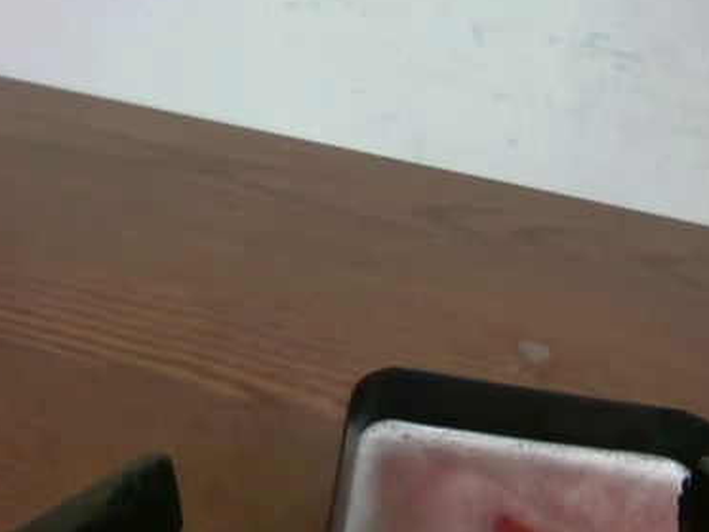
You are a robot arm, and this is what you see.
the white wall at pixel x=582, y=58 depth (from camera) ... 0.501 m
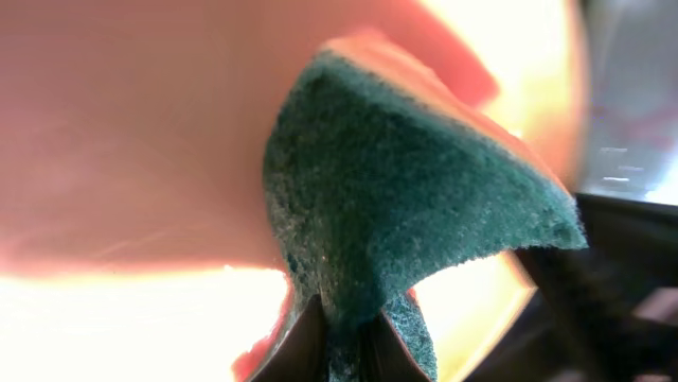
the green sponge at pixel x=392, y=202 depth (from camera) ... 0.098 m
